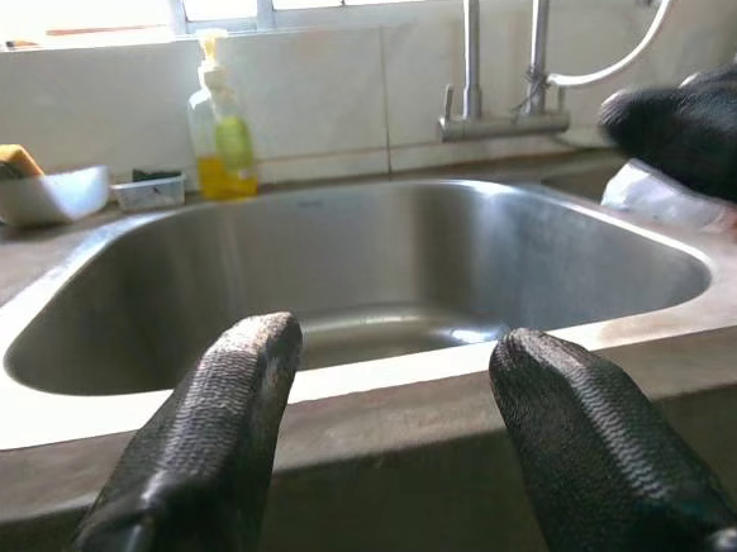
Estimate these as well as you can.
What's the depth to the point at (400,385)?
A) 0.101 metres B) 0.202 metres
B) 0.202 metres
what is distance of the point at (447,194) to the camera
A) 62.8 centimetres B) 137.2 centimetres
A) 62.8 centimetres
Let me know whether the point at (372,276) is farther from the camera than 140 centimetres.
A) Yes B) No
B) No
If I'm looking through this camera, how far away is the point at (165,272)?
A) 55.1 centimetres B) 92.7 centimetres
A) 55.1 centimetres
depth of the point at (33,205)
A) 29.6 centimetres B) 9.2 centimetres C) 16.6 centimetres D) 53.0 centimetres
D) 53.0 centimetres
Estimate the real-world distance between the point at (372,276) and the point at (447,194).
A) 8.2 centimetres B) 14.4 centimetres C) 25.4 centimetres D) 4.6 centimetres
B) 14.4 centimetres
